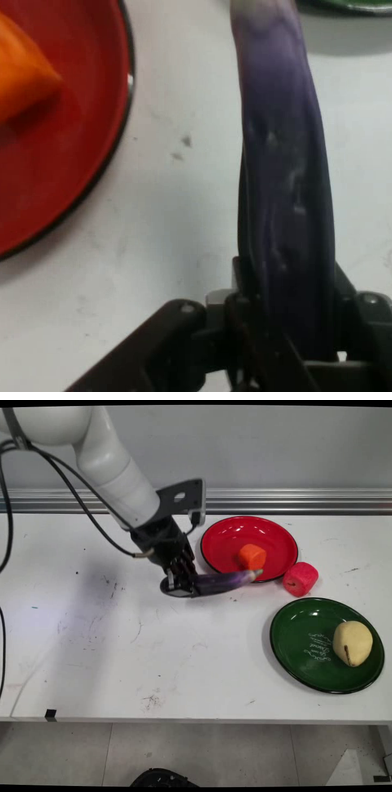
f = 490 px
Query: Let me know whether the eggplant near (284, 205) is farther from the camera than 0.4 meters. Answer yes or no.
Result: no
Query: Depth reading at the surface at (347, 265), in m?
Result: approximately 0.297 meters
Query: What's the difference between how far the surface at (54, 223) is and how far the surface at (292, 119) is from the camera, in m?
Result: approximately 0.143 meters
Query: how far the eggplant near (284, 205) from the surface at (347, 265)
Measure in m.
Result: approximately 0.168 meters
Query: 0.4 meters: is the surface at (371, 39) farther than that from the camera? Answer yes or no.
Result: no
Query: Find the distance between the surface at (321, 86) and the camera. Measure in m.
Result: approximately 0.315 meters
